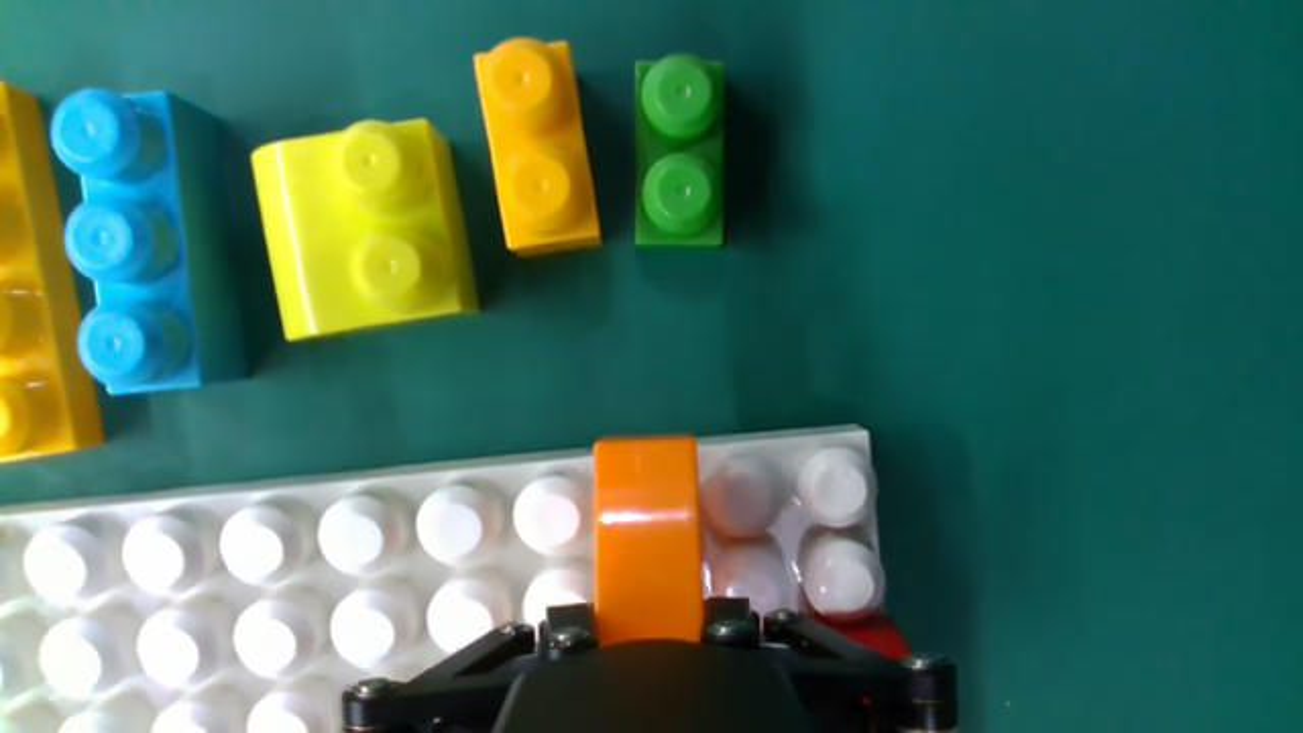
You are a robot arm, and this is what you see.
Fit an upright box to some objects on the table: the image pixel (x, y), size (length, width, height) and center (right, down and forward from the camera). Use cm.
- yellow toy block: [528, 92], [6.3, 3.0, 5.8], [-3.6, -7.0, 31.0] cm
- blue toy block: [149, 227], [9.4, 2.9, 6.0], [-16.2, -4.0, 30.8] cm
- yellow toy block: [363, 222], [6.3, 6.3, 5.9], [-9.5, -4.5, 31.0] cm
- green toy block: [678, 98], [5.9, 2.9, 3.9], [1.0, -7.2, 32.1] cm

